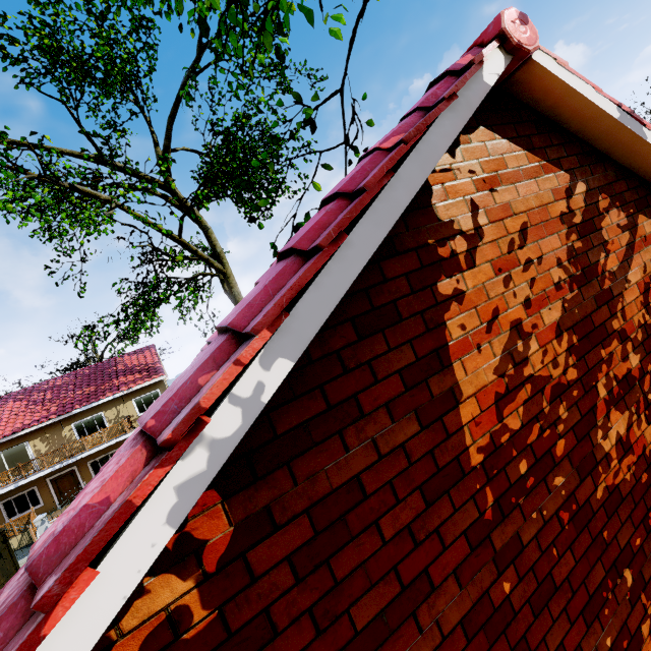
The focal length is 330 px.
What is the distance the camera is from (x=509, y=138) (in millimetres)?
2693

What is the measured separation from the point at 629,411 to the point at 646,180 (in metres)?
2.67

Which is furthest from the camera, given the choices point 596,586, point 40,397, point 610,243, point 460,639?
point 40,397

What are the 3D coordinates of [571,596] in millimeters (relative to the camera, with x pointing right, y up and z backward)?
(1617, -1784, -2143)

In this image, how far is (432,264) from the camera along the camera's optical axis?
2111 millimetres

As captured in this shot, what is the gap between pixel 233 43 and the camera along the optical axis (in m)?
4.45

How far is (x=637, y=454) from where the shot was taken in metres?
2.72

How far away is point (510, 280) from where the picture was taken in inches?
94.7

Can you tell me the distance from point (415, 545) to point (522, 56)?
11.0 feet

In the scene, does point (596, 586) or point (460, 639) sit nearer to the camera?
point (460, 639)

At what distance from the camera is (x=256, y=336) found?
126 centimetres

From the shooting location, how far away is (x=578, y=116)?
292cm

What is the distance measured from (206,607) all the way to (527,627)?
1932mm

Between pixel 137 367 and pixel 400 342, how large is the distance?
30.3 m

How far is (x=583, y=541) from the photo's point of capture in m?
2.28

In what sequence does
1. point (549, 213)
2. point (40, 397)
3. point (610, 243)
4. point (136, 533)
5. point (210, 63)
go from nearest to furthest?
1. point (136, 533)
2. point (549, 213)
3. point (610, 243)
4. point (210, 63)
5. point (40, 397)

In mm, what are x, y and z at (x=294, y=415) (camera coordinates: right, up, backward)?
(-150, -436, -1576)

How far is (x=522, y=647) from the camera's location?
191 cm

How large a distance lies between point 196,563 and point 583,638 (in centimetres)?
259

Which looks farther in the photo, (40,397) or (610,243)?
(40,397)

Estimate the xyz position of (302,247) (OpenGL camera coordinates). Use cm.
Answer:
(-11, 36, -153)

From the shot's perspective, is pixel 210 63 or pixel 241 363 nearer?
pixel 241 363

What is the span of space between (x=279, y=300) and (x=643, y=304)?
378 cm
